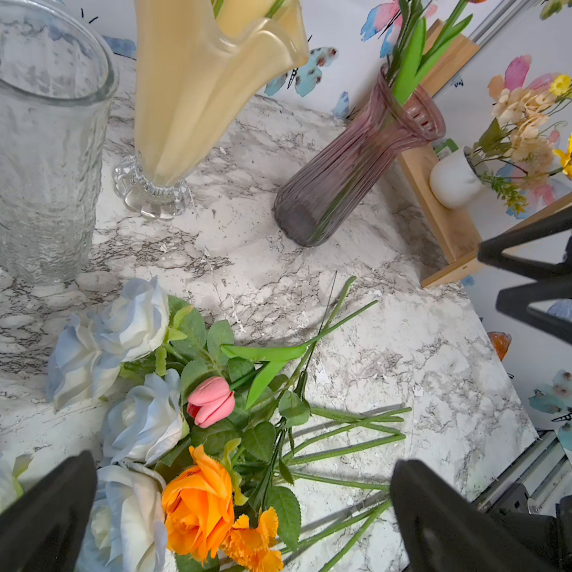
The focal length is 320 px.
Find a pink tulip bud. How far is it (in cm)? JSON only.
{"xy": [210, 402], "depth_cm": 26.2}
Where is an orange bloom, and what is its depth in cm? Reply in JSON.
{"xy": [198, 503], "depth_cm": 21.8}
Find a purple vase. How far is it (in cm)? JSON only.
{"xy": [319, 197], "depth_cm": 40.7}
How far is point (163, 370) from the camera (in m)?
0.263
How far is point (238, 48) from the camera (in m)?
0.205
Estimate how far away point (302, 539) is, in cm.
31.8
